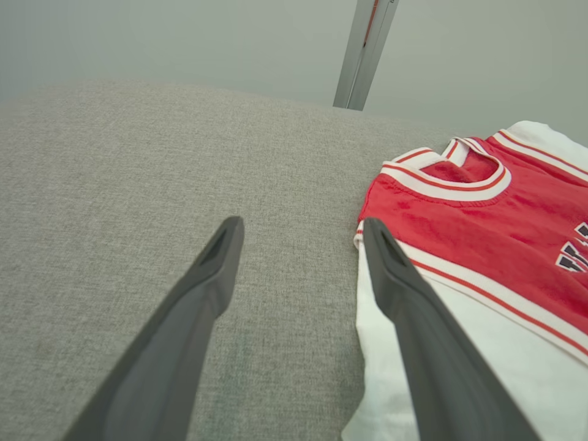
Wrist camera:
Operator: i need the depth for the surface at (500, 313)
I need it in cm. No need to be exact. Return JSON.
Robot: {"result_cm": 16}
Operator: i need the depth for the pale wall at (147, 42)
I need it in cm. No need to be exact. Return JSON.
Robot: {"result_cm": 60}
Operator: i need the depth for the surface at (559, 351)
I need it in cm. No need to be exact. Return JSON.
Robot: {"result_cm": 15}
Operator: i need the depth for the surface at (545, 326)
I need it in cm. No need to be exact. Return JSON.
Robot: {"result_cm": 16}
